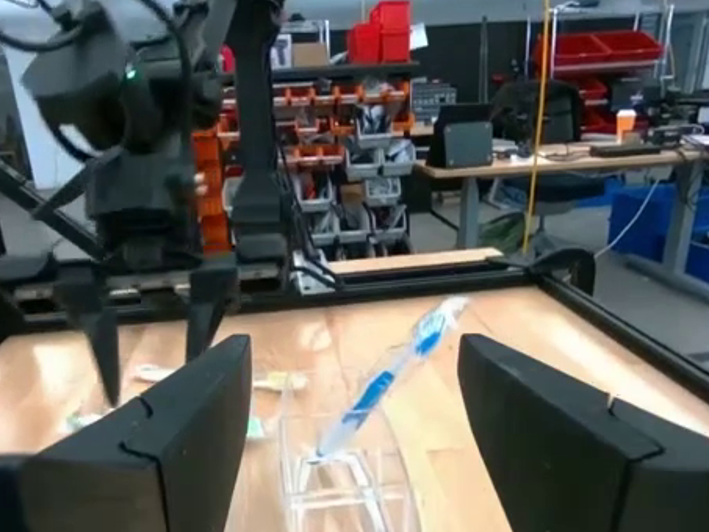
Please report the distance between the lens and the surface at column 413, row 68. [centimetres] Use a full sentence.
The camera is separated from the surface at column 413, row 68 by 214.2 centimetres.
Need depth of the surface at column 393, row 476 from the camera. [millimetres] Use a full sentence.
The surface at column 393, row 476 is at a depth of 385 millimetres.
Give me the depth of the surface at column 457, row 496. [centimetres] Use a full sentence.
The surface at column 457, row 496 has a depth from the camera of 36.6 centimetres.
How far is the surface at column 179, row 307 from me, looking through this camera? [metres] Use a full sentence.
The surface at column 179, row 307 is at a depth of 0.653 metres.
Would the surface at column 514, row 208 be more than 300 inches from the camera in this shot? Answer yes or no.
no
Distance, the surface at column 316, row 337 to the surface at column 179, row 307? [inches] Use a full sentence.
Between the surface at column 316, row 337 and the surface at column 179, row 307, the distance is 7.7 inches.
